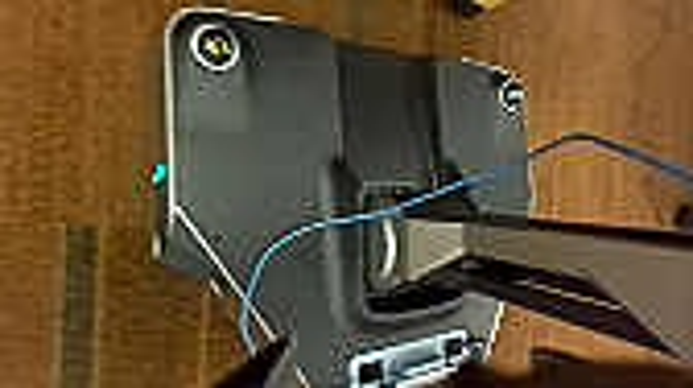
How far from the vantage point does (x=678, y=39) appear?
1614 millimetres

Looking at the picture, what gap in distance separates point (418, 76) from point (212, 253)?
45.2 cm

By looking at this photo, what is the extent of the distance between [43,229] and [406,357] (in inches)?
24.27

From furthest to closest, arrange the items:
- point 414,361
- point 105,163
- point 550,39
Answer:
point 550,39
point 105,163
point 414,361

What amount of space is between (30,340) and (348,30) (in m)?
0.85

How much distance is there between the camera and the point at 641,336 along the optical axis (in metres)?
0.25

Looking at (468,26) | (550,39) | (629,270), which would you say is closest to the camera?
(629,270)

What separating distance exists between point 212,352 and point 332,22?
74.9 centimetres

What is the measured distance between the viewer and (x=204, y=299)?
0.73 m

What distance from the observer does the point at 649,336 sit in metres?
0.24

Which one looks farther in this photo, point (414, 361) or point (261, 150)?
point (414, 361)

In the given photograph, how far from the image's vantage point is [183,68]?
44.3cm

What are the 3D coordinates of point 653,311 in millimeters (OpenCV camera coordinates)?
(186, 71, 226)

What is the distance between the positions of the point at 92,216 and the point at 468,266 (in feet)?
2.03

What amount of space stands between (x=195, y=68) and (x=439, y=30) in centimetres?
75.2

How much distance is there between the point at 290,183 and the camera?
19.19 inches

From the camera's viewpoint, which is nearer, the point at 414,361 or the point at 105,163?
the point at 414,361

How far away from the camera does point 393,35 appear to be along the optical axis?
3.050 ft

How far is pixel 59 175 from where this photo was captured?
24.50 inches

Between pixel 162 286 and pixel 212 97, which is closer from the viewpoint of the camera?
pixel 212 97

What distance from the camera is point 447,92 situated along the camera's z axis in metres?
0.65

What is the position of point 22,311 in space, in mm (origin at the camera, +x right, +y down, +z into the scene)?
(-525, 191, 605)

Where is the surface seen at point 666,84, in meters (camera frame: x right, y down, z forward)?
(1.351, -0.463, 1.576)
